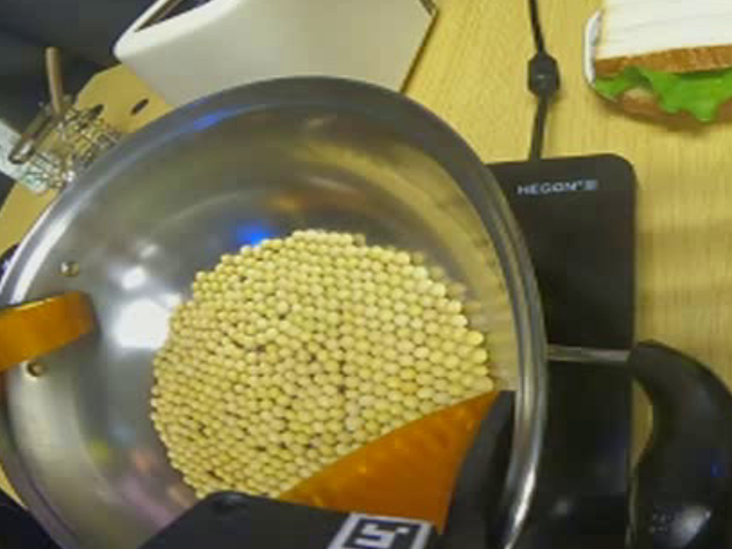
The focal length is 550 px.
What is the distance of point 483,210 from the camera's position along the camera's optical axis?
14.0 cm

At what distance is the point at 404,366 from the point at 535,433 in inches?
3.31

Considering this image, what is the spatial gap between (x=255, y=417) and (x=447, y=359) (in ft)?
0.293

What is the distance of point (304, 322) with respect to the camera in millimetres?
225

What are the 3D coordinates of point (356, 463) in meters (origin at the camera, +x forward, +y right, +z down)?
(0.116, -0.006, 0.047)

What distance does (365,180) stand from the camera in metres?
0.212

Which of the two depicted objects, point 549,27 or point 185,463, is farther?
point 549,27

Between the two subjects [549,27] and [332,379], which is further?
[549,27]

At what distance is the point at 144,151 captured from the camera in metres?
0.240

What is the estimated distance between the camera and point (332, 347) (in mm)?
213

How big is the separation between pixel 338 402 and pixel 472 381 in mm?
54

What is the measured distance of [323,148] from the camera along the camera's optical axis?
21.4 centimetres

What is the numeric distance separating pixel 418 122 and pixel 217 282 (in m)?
0.143

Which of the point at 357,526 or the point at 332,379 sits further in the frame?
the point at 332,379

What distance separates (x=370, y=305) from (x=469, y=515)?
0.129 meters

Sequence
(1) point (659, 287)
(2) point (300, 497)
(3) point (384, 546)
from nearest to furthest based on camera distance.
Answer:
(3) point (384, 546)
(2) point (300, 497)
(1) point (659, 287)

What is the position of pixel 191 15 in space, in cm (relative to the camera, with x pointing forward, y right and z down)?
(25.5, -11.7, -14.9)

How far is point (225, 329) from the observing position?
0.797 ft

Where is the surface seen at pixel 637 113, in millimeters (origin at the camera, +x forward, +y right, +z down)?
(239, 134, -93)

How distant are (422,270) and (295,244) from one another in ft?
0.222

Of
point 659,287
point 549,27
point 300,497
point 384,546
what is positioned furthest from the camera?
point 549,27

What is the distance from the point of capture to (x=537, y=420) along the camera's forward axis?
11.5 cm

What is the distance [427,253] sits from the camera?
20.6cm
